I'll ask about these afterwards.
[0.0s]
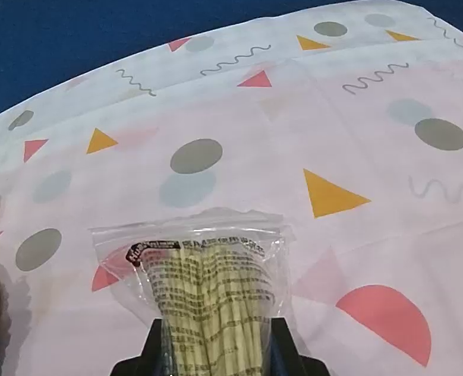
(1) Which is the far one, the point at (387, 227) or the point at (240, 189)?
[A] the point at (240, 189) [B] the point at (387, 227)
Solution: [A] the point at (240, 189)
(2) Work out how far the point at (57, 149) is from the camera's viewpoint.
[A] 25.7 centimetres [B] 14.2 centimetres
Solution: [A] 25.7 centimetres
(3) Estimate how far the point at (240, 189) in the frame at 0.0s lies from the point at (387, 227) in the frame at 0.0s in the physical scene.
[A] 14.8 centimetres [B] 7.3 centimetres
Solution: [B] 7.3 centimetres
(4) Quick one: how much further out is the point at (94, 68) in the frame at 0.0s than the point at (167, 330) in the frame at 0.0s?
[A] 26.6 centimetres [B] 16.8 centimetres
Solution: [A] 26.6 centimetres
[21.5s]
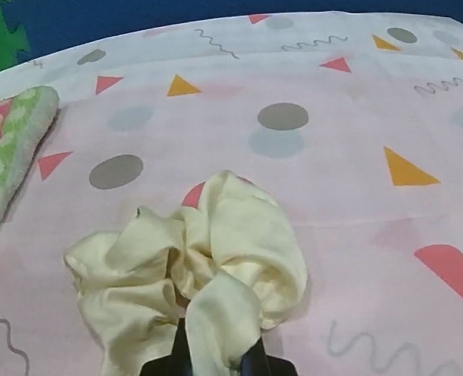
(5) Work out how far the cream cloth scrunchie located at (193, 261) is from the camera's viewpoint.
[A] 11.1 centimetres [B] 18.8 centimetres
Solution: [A] 11.1 centimetres
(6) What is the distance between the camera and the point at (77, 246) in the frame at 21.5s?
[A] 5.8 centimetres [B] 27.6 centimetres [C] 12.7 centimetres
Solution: [C] 12.7 centimetres
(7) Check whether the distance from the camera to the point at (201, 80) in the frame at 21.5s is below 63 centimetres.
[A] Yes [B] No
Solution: [A] Yes
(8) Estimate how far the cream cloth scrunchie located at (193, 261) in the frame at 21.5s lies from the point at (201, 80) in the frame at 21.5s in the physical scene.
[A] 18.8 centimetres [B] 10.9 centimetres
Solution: [A] 18.8 centimetres
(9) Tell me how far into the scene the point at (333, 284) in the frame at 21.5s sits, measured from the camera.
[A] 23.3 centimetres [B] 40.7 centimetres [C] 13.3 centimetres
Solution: [C] 13.3 centimetres
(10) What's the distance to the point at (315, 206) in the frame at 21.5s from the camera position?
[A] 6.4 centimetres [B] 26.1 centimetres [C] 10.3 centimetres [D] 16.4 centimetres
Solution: [D] 16.4 centimetres
